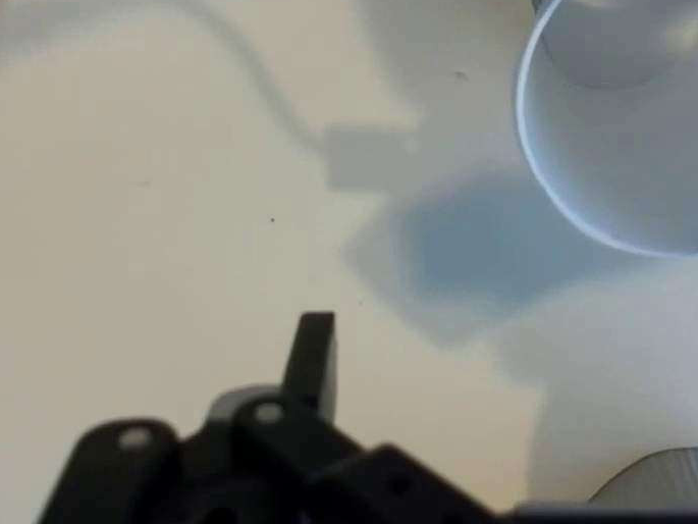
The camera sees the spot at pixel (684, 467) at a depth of 14.6 in.
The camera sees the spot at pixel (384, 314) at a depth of 14.6 in.
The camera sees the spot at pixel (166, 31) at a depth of 12.4 in.
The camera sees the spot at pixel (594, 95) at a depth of 11.8 in.
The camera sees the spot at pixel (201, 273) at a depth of 14.7 in.
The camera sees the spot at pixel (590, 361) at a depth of 14.5 in.
